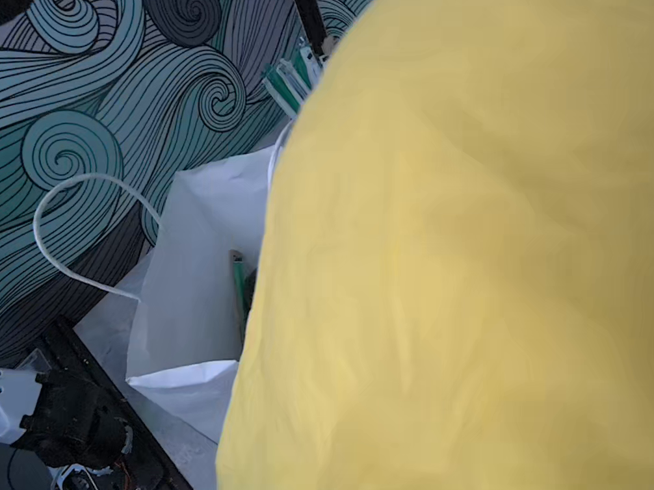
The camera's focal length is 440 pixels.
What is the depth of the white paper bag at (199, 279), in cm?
37.9
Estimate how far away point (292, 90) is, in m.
0.607
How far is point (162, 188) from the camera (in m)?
0.846
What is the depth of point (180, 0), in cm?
73.9
